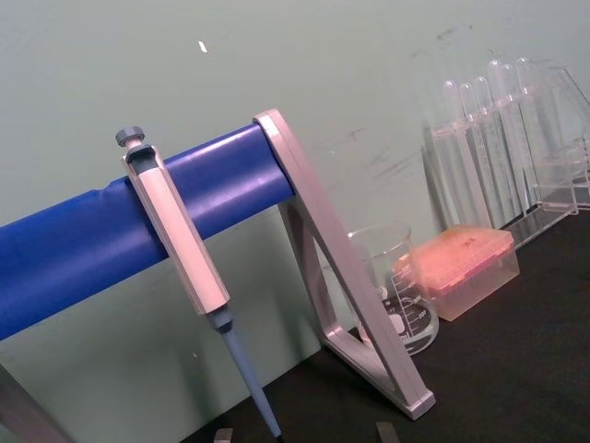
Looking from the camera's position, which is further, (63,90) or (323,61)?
(323,61)

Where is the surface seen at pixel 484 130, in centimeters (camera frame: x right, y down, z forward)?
(27.3, -12.4, 52.4)

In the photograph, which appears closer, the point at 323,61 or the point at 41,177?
the point at 41,177

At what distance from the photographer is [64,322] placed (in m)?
0.34

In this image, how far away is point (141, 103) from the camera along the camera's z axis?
14.62 inches

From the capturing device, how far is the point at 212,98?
39.6 centimetres

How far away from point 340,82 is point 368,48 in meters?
0.06

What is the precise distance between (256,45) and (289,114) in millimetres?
86

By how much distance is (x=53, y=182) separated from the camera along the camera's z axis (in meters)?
0.34

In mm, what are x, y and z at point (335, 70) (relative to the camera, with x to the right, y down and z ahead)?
(48, -183, 456)

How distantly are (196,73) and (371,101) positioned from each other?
0.744 ft

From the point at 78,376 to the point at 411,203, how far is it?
445 millimetres

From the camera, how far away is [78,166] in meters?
0.35

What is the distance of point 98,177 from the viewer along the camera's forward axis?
361mm

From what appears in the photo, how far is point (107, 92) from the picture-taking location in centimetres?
36.0

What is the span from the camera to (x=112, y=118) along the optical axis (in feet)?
1.19

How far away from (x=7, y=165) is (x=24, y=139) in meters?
0.03

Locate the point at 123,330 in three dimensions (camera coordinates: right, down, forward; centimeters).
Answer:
(-17.5, 11.5, 36.3)

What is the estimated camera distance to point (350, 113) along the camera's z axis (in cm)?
47.0

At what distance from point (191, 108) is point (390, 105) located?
0.870 feet
